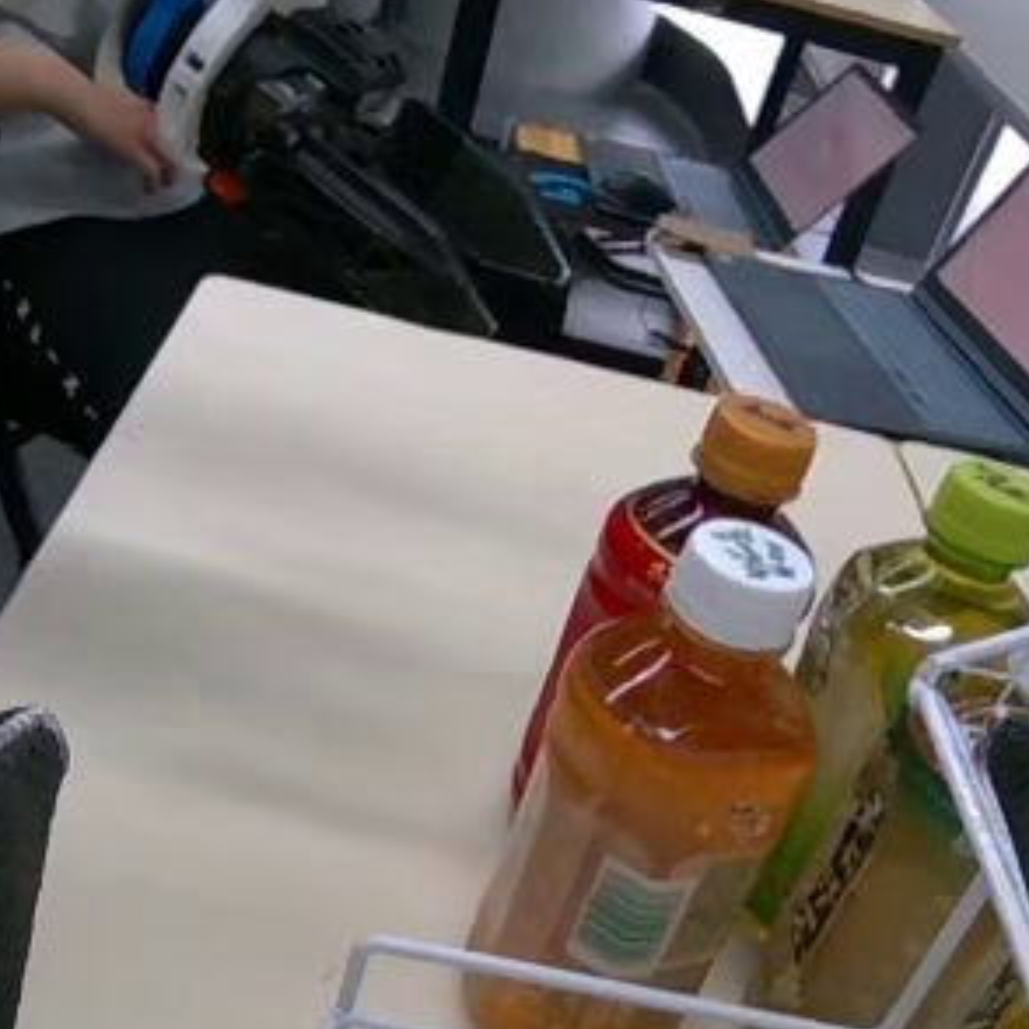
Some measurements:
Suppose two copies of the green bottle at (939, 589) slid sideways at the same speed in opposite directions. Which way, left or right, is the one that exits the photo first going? Right
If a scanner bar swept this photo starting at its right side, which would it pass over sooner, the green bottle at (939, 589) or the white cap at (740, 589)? The green bottle
